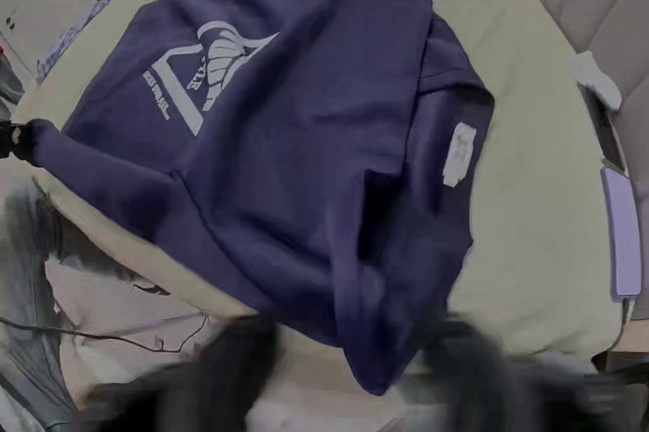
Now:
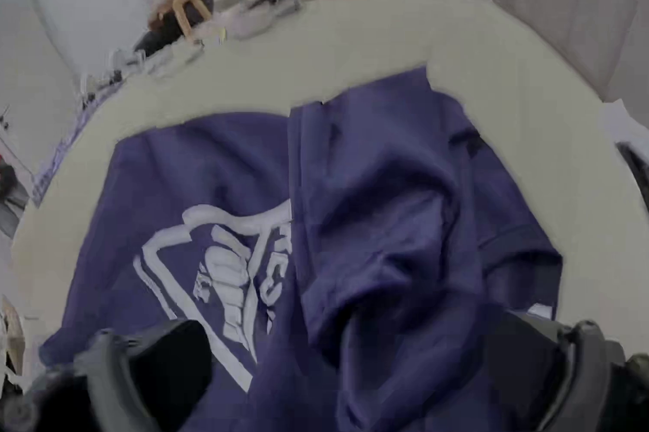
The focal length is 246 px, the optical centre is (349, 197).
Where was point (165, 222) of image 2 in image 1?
[180, 43]
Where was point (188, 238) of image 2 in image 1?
[199, 48]
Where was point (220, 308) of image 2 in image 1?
[206, 89]
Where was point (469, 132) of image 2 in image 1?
[433, 15]
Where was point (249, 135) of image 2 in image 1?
out of view
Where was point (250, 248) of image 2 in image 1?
[245, 54]
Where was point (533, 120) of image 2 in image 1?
[497, 34]
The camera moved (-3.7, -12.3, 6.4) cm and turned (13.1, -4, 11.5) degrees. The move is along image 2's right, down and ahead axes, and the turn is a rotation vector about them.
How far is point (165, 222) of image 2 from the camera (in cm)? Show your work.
In image 1: (180, 43)
Lens distortion: too large to triangulate
Depth by eye ≈ 21.7 cm
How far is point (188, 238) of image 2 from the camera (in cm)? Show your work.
In image 1: (199, 48)
Lens distortion: too large to triangulate
Depth by eye ≈ 20.8 cm
